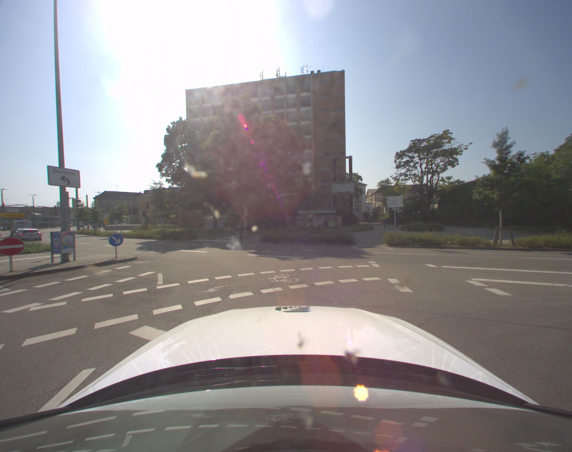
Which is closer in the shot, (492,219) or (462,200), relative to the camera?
(492,219)

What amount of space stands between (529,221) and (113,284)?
39.3 meters

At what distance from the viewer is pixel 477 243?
13.4 meters

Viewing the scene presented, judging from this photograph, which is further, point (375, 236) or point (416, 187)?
point (416, 187)

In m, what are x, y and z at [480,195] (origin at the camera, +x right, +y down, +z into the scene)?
(11.78, -1.77, 13.21)

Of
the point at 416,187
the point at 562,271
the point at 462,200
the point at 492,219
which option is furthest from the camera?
the point at 416,187

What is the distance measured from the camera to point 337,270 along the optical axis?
23.4 ft

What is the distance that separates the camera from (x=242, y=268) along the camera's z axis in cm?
762

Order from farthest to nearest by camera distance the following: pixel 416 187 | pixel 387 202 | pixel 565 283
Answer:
1. pixel 416 187
2. pixel 387 202
3. pixel 565 283

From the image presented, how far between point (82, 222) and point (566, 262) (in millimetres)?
66512

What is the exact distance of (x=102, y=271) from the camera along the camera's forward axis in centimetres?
736

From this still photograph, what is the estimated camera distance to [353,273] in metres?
6.69

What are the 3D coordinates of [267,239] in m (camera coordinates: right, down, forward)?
(-1.93, 1.25, 18.23)

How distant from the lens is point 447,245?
13.2 m

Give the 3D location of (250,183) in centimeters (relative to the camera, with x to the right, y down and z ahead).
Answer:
(-650, -674, 3518)

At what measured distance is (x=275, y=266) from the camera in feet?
26.0

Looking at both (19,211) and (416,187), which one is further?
(416,187)

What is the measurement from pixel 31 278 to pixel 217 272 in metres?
5.58

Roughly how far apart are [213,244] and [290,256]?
377 inches

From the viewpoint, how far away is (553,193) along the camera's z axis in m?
17.7

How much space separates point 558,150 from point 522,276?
2123cm

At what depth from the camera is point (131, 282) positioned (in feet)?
19.4

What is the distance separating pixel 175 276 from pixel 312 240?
11.4m
